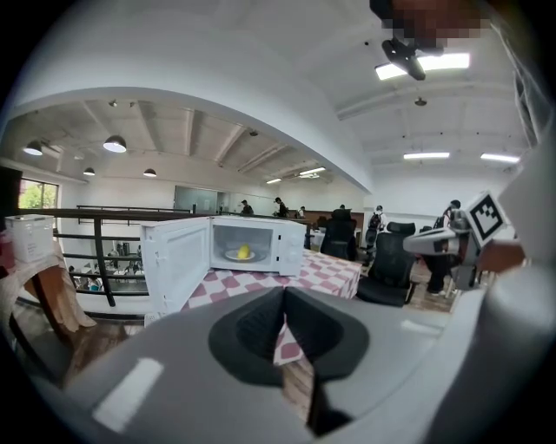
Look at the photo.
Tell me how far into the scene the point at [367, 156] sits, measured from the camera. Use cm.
Depth: 378.1 cm.

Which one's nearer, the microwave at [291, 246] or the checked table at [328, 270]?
The microwave is nearer the lens.

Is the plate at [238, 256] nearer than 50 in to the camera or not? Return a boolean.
true

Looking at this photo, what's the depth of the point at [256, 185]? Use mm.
Estimated at 5644 mm.

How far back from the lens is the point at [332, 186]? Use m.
Roughly 5.011 m from the viewpoint.

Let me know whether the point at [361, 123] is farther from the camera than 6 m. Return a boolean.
false

